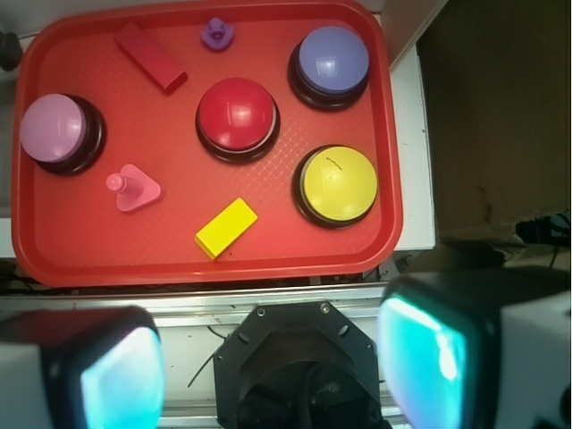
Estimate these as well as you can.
| camera distance difference the spot at (86, 163) vs the spot at (533, 78) | 8.2 centimeters |
| the spot at (482, 189) distance from viewpoint | 28.2 centimeters |
| the spot at (401, 148) distance to camera | 31.2 centimeters |
| the spot at (401, 148) ↔ the spot at (366, 332) distance | 19.5 centimeters |
| 3D distance between the spot at (204, 339) and the spot at (533, 78) | 37.4 centimeters |
| the spot at (204, 339) depth from viewpoint | 29.5 centimeters |
